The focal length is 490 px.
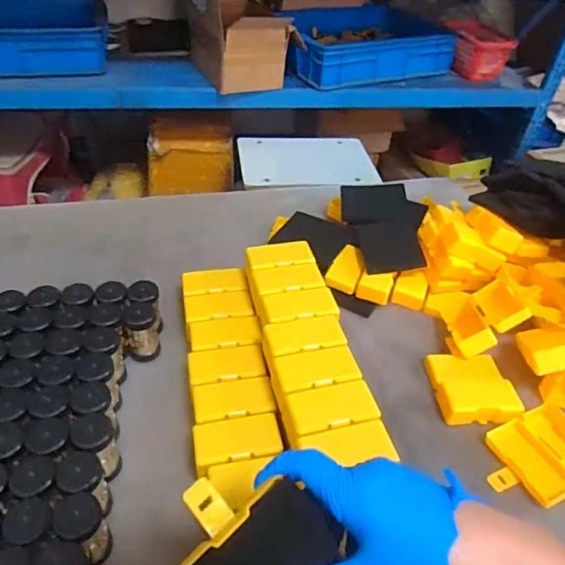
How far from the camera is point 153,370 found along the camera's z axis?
564mm

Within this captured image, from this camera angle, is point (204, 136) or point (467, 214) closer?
point (467, 214)

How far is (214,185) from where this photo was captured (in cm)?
145.2

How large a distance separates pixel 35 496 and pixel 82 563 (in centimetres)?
6.5

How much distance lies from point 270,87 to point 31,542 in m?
1.167

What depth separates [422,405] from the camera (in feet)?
1.810

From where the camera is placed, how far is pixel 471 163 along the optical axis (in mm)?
1710

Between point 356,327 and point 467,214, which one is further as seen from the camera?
point 467,214

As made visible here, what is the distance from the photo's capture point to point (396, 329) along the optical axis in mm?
634

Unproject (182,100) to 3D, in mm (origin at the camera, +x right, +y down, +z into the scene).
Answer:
(-272, -495, 1322)

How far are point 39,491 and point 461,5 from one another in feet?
5.055

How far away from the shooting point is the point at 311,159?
125.5 cm

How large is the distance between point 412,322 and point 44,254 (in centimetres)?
50.1

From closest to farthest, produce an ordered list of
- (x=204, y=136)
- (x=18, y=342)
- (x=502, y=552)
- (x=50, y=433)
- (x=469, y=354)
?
(x=502, y=552)
(x=50, y=433)
(x=18, y=342)
(x=469, y=354)
(x=204, y=136)

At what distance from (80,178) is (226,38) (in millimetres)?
785

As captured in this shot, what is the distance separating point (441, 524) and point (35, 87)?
1411mm

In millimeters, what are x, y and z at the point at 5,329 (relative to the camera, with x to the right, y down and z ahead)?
(-287, 48, 510)

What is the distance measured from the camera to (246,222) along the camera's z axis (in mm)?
752

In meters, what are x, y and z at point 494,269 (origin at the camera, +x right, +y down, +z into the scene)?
(0.277, -0.017, 0.644)

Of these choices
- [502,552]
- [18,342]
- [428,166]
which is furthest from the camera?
[428,166]

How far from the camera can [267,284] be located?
56.2 cm

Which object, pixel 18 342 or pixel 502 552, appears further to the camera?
pixel 18 342

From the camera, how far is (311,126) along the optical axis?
1795mm
